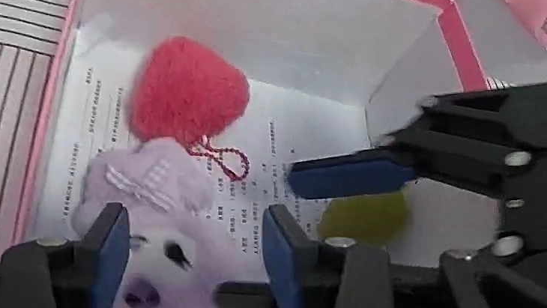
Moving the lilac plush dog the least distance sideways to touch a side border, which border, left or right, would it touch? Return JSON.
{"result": "left"}
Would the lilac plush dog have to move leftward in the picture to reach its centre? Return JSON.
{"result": "no"}
